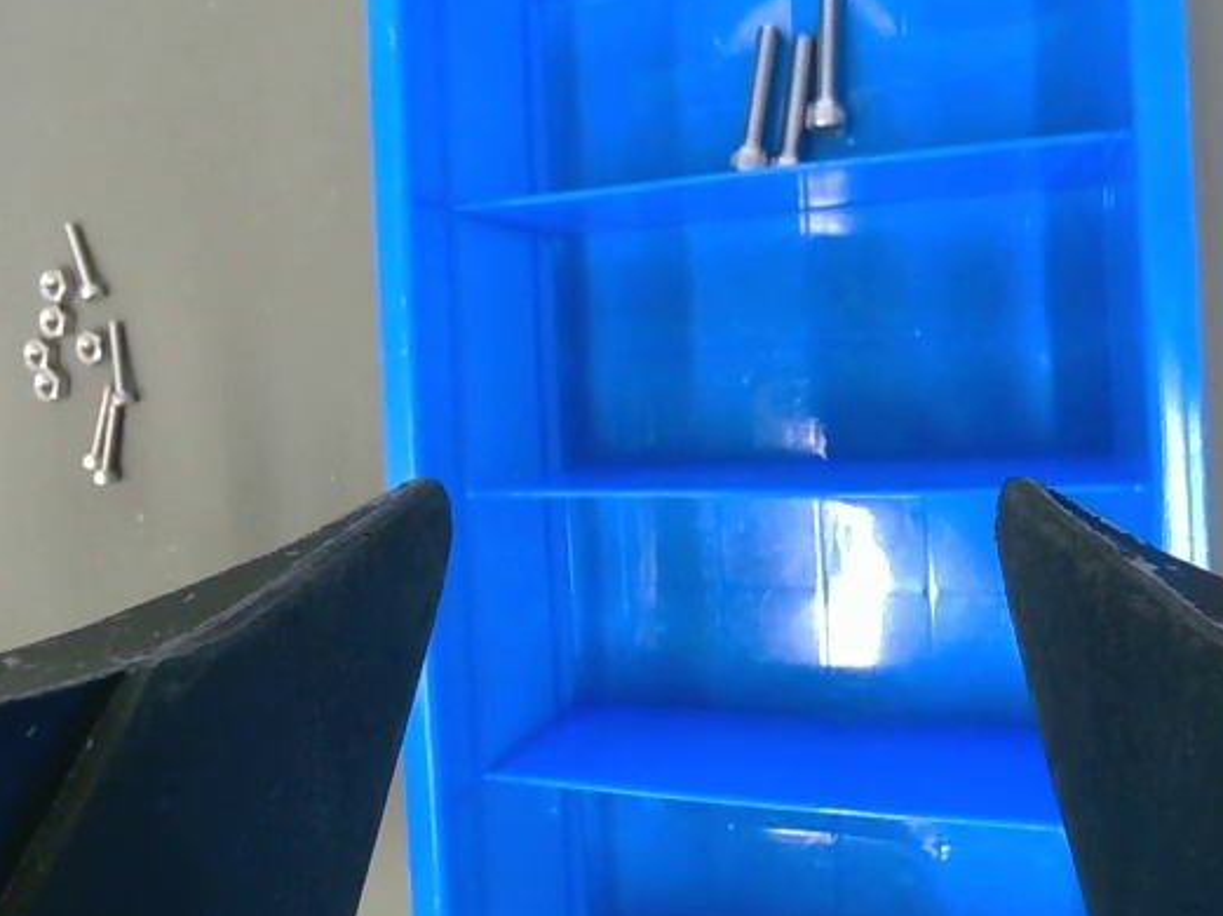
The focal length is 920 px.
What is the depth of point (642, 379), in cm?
31.0
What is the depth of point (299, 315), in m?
0.356
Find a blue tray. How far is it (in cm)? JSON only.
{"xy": [726, 409], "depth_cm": 30.2}
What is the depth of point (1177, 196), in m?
0.189
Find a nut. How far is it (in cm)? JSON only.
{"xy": [52, 322], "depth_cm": 39.4}
